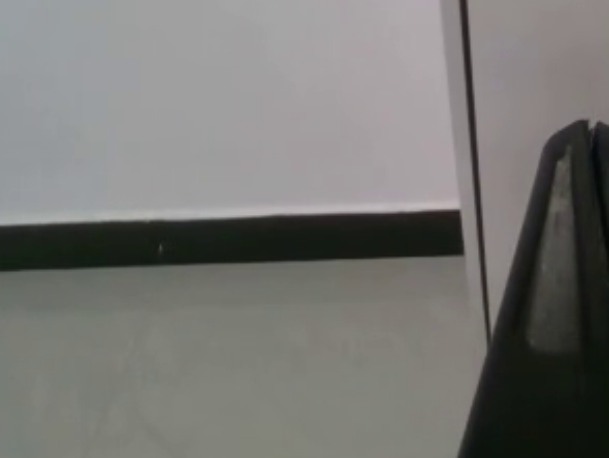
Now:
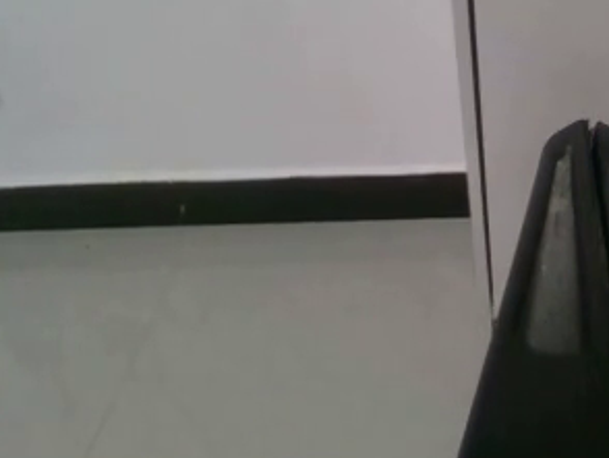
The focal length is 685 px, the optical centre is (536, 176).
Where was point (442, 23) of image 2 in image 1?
[436, 57]
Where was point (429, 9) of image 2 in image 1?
[423, 42]
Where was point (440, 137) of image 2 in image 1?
[432, 174]
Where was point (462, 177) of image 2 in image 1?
[456, 212]
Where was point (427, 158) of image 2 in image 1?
[419, 196]
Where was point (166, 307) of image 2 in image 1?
[141, 357]
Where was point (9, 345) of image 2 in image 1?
out of view
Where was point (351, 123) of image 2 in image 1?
[339, 160]
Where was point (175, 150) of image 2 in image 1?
[151, 188]
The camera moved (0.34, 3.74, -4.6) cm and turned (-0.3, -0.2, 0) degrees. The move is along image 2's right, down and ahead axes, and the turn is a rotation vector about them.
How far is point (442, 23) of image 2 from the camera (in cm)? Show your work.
Match in image 1: (436, 57)
Lens distortion: small
With the camera's turn undone = (436, 57) rotated by (0.3, 0.2, 0) degrees = (438, 53)
Shift in y = 53 − 23 = 30 px
Pixels from centre = 53 − 176 = -123 px
Depth = (focal length × move down − pixels from centre × move ahead) / shift = (685 × 3.74 − (-123) × (-4.6)) / 30 = (2561.9 − 565.8) / 30 = 1996.1 / 30 = 66.5 cm
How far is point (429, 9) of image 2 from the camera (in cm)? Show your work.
Match in image 1: (423, 42)
Lens distortion: small
With the camera's turn undone = (423, 42) rotated by (0.3, 0.2, 0) degrees = (425, 38)
Shift in y = 38 − 9 = 29 px
Pixels from centre = 38 − 176 = -138 px
Depth = (focal length × move down − pixels from centre × move ahead) / shift = (685 × 3.74 − (-138) × (-4.6)) / 29 = (2561.9 − 634.8) / 29 = 1927.1 / 29 = 66.5 cm
